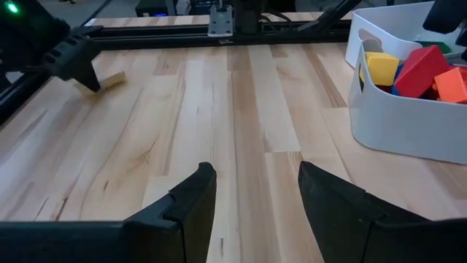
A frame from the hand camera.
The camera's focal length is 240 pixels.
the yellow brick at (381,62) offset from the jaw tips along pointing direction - 19 centimeters
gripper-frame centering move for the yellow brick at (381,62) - 16 centimeters to the right / 4 centimeters up
